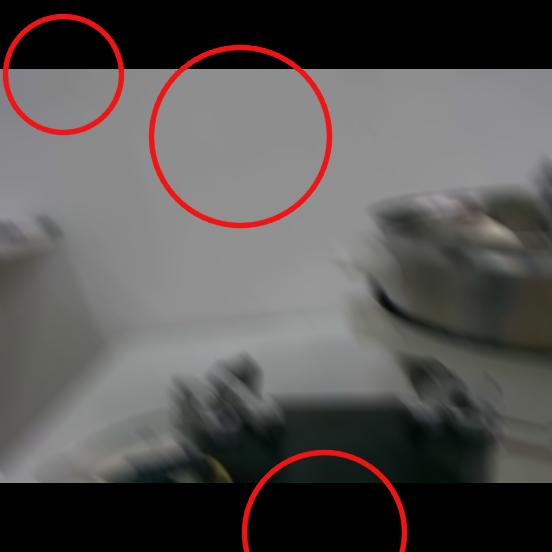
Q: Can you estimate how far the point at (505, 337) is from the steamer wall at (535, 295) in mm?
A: Around 32 mm.
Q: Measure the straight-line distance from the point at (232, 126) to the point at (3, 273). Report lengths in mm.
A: Approximately 477 mm.
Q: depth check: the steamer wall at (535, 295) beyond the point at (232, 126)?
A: No.
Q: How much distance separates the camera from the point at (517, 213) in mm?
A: 391 mm from the camera.
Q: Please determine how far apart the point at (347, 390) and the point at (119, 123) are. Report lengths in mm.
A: roughly 539 mm
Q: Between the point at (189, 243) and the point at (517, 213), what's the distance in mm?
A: Approximately 503 mm.
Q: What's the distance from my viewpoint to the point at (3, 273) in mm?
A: The point at (3, 273) sits about 694 mm away.
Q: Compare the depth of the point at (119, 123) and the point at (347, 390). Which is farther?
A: The point at (119, 123) is more distant.
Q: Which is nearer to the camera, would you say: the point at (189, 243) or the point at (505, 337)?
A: The closer one is the point at (505, 337).
